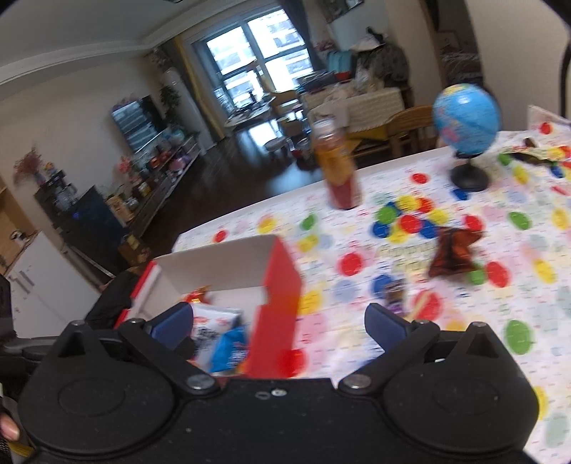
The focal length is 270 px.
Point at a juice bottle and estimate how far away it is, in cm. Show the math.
Location: (334, 158)
Edges: (321, 169), (352, 159)
Span in pixels = √((352 - 321)² + (169 - 159)²) = 33 px
Physical span ≈ 6.2 cm
Depth = focal length · physical span / span in pixels = 270 · 6.2 / 33 = 50.7 cm
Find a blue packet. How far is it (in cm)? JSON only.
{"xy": [231, 350], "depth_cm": 33.2}
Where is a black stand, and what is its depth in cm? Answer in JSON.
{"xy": [466, 176], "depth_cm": 44.0}
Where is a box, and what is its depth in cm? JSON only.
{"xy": [250, 274], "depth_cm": 45.4}
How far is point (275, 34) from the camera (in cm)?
359.3
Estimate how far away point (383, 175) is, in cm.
57.6
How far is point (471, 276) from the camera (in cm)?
31.1
